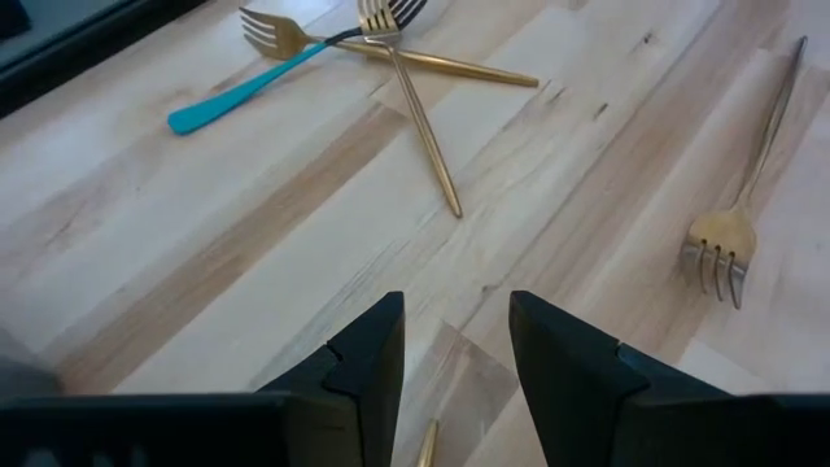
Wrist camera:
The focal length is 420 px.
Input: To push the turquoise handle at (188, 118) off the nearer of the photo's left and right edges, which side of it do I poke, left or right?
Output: Right
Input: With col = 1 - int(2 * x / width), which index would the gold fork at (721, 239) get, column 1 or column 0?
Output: Column 0
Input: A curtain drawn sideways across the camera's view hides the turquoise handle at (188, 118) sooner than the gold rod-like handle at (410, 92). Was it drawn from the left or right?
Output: Left
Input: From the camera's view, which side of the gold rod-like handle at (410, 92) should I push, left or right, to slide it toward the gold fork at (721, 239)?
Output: Left
